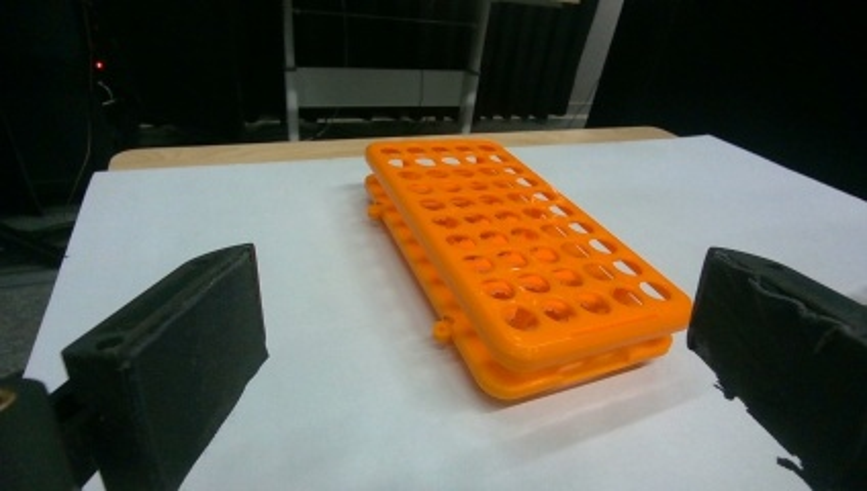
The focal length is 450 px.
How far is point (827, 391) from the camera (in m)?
0.061
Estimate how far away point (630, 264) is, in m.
0.274
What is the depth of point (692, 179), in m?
0.531
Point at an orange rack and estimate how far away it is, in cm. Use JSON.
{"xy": [559, 309], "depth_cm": 23.0}
